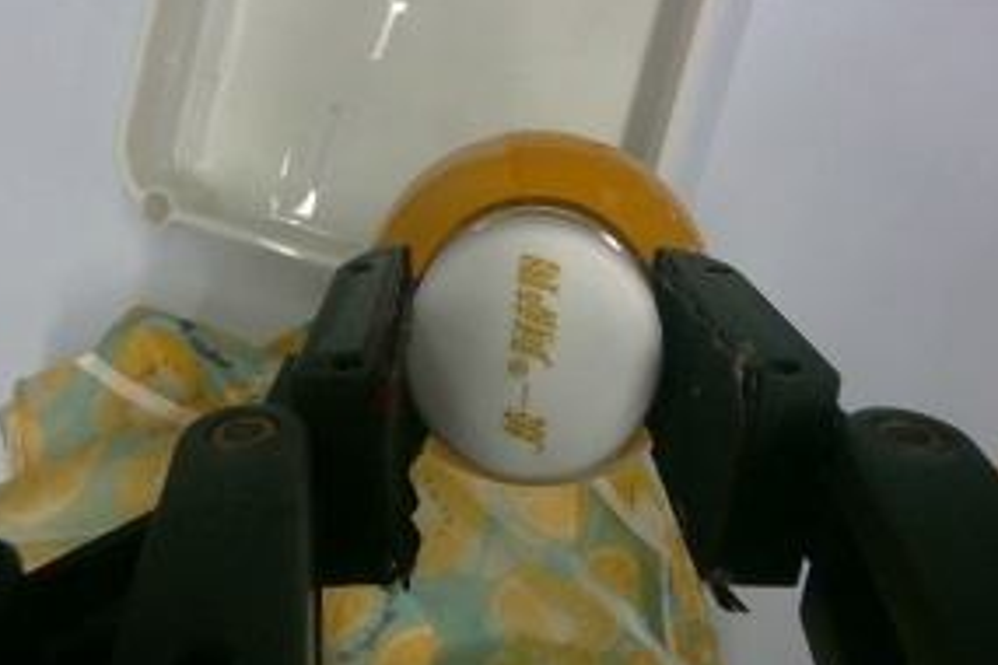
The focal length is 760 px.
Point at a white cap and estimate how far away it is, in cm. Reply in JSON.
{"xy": [537, 337], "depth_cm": 9.2}
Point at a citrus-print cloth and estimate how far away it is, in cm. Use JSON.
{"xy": [551, 610], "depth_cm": 26.1}
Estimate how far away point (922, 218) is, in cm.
29.0
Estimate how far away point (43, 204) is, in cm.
34.4
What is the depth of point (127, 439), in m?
0.26
